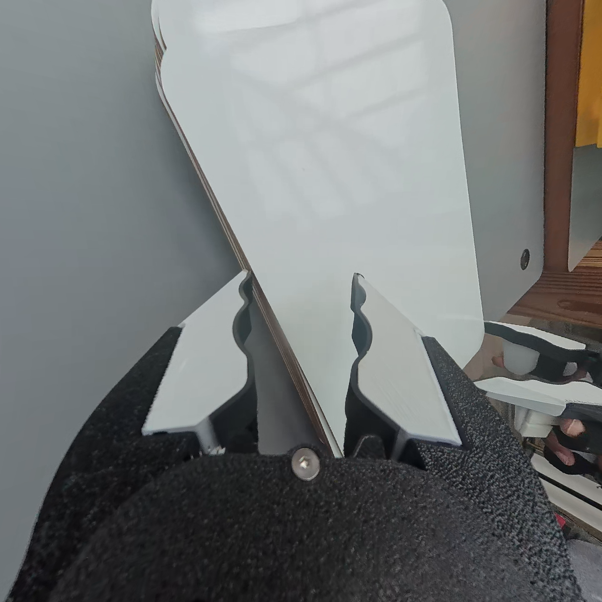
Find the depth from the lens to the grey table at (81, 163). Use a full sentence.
Seen from the camera, the grey table at (81, 163) lies at a depth of 12.8 cm.
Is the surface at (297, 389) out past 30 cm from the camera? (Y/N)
N
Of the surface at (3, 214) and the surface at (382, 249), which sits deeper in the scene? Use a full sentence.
Measured from the camera, the farther of the surface at (3, 214) and the surface at (382, 249) is the surface at (382, 249).
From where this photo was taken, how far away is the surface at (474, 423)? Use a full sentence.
The depth at the surface at (474, 423) is 6.3 cm.
